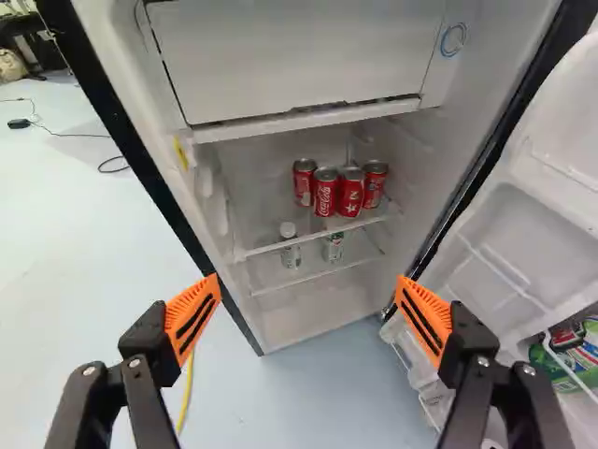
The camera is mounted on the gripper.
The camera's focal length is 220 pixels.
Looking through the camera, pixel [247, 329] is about 0.522 m away.
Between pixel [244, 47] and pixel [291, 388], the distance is 0.727 m.
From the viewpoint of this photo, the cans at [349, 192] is 0.470 m away.
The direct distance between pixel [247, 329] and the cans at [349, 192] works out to 0.391 m.
